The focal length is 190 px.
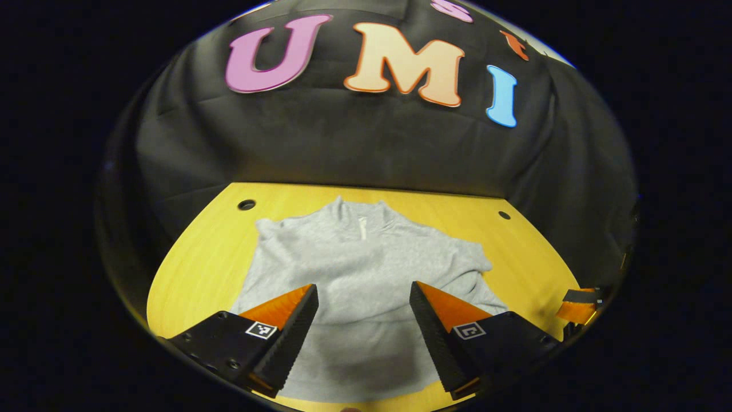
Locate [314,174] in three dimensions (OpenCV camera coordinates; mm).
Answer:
(-151, -116, 516)

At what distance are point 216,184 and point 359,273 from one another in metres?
0.56

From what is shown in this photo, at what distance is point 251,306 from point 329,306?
110 mm

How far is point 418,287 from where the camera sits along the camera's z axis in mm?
126

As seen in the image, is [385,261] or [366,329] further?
[385,261]

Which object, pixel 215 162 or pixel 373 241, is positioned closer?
pixel 373 241

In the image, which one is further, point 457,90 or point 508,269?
point 457,90

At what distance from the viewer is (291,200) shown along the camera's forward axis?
17.99 inches

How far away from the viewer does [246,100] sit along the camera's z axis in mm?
328

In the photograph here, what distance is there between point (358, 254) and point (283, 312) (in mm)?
197

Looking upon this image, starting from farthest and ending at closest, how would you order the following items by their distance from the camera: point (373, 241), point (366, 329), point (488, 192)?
point (488, 192) > point (373, 241) > point (366, 329)

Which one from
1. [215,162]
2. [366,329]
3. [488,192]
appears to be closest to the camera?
[366,329]

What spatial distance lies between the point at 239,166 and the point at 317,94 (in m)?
0.33

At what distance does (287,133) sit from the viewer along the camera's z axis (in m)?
0.42

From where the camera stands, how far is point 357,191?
0.54 metres

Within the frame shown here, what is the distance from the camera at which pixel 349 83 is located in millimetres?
363

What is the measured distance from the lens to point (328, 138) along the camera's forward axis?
1.494ft

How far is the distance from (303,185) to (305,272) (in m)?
0.37

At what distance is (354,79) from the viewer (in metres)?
0.36

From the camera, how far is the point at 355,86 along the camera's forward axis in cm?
37.1

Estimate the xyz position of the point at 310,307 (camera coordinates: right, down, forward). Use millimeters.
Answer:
(-40, 81, 110)

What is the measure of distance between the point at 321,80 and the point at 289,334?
1.736 feet

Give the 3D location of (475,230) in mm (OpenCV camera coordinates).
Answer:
(307, 70, 445)
